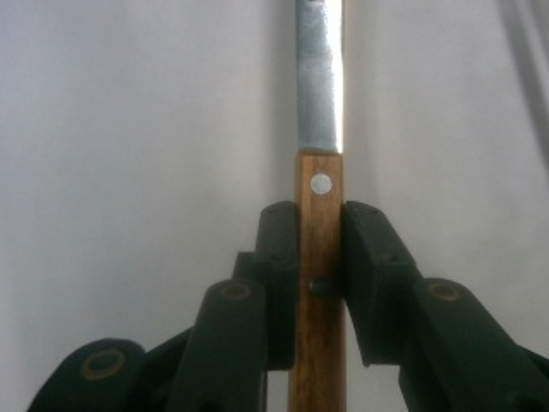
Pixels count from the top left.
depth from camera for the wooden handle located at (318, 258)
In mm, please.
Seen from the camera, the wooden handle located at (318, 258) lies at a depth of 90 millimeters.
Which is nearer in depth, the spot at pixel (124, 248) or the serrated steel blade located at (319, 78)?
Between the spot at pixel (124, 248) and the serrated steel blade located at (319, 78), the lens is nearest to the serrated steel blade located at (319, 78).
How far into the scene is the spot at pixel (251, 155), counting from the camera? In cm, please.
The depth of the spot at pixel (251, 155) is 13.7 centimeters.
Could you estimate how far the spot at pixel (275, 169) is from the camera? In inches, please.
The range from the camera to the spot at pixel (275, 169) is 5.4 inches.
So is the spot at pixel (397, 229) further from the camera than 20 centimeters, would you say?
No.
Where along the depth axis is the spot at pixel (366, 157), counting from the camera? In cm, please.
From where the picture was taken, the spot at pixel (366, 157) is about 13.8 centimeters away.
